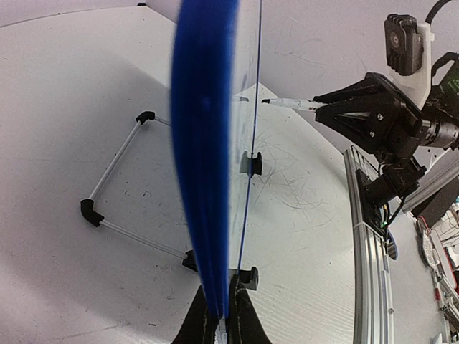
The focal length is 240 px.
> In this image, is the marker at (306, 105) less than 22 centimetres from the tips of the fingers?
Yes
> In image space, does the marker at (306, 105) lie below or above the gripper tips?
Above
